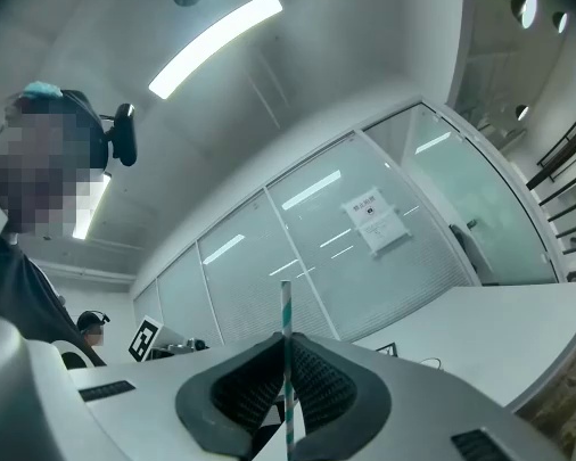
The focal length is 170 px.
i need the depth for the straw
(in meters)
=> 0.1
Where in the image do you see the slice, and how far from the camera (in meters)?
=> not found
